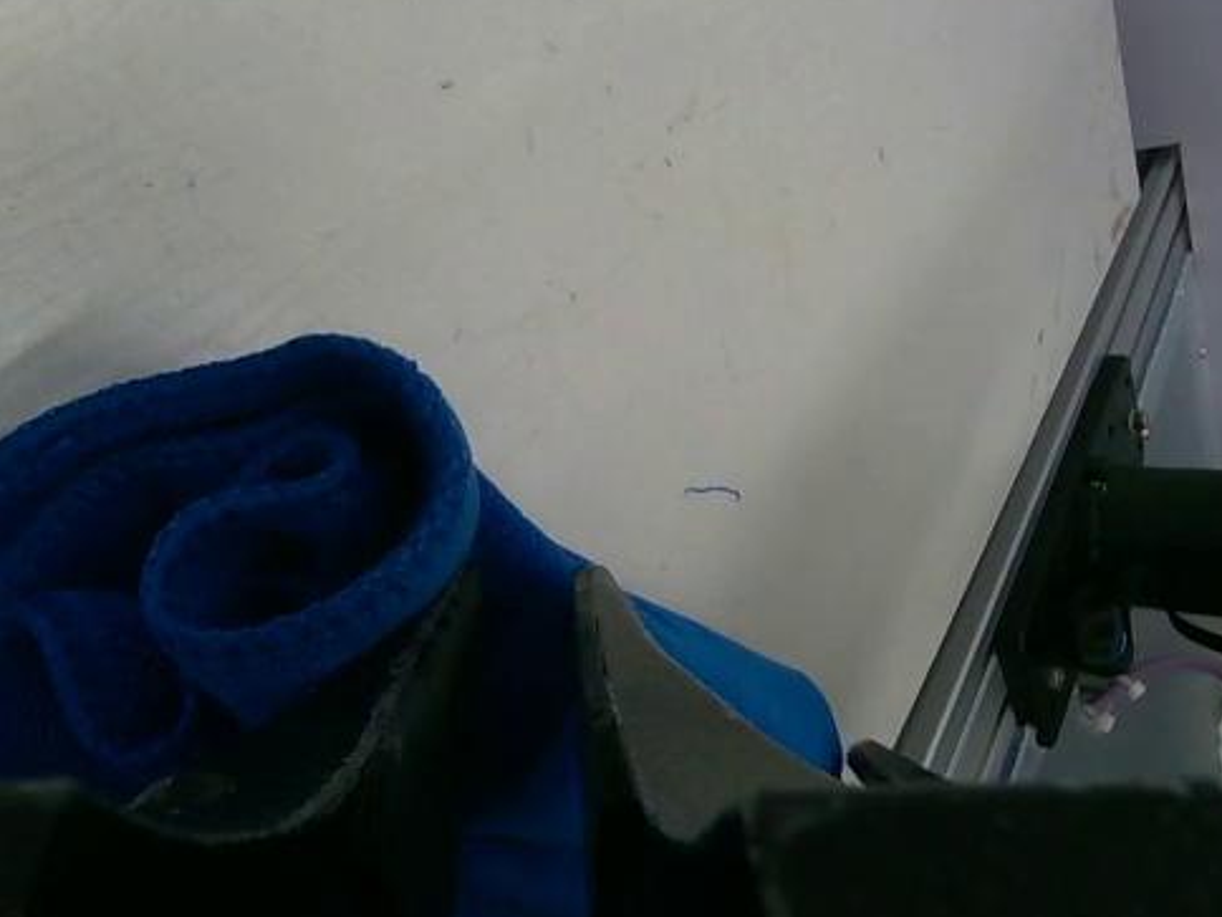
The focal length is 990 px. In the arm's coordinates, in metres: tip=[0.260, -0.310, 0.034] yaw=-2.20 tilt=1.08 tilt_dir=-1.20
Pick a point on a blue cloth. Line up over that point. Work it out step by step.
Blue cloth: at (185, 546)
Where the gripper would land: (525, 579)
Offset right in the picture ≈ -0.051 m
Offset up in the picture ≈ 0.010 m
Picture right, in the arm's axes = (cos(yaw), sin(yaw)) = (cos(-2.20), sin(-2.20)) = (-0.589, -0.808)
Picture up, in the arm's axes = (-sin(yaw), cos(yaw)) = (0.808, -0.589)
Move = offset right · picture right + offset up · picture up = -0.051 · (-0.589, -0.808) + 0.010 · (0.808, -0.589) = (0.038, 0.035) m
Target = tip + move = (0.260, -0.310) + (0.038, 0.035) = (0.298, -0.275) m
Distance to move = √(0.038² + 0.035²) = 0.052 m
Lined up already (within 0.02 m)? 0.052 ≥ 0.02, so no
